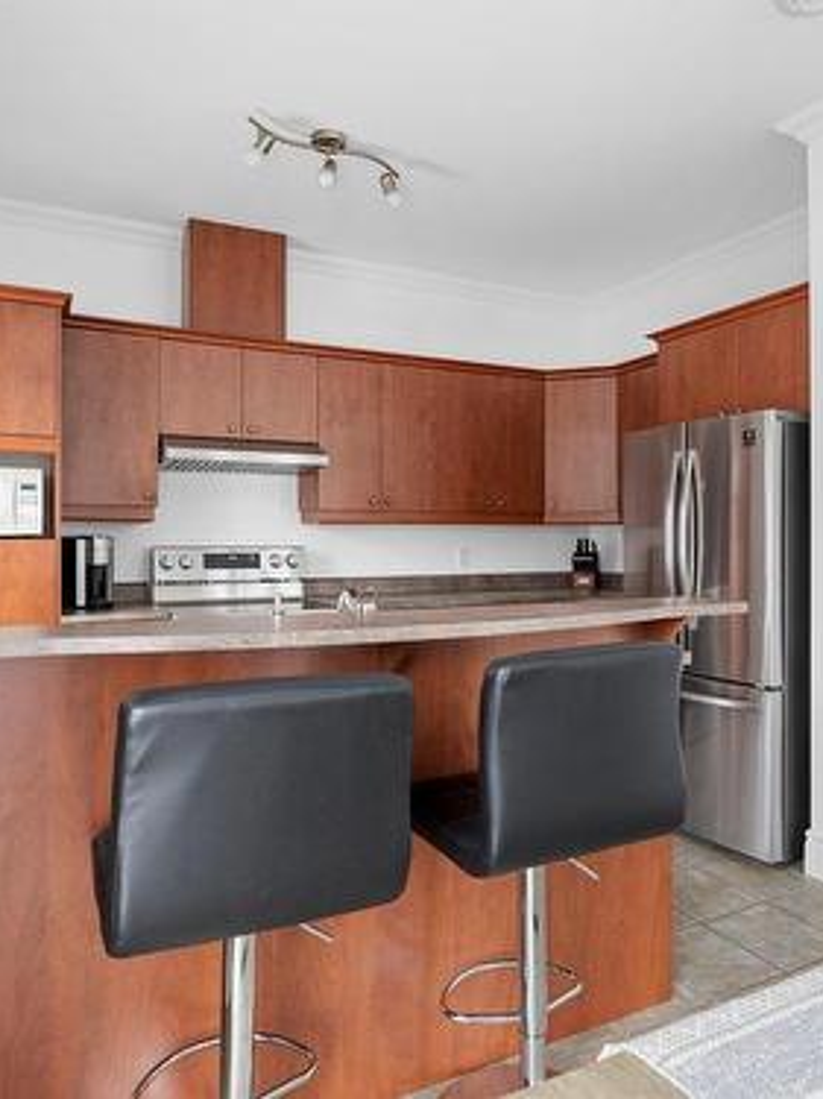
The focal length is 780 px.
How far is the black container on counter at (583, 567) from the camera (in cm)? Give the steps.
Opposite edges: (586, 537), (585, 589)
Physical span ≈ 32.6 cm
Span in pixels = √((586 - 585)² + (589 - 537)²) = 52 px
Distance = focal length · physical span / span in pixels = 780 · 32.6 / 52 = 489.0 cm
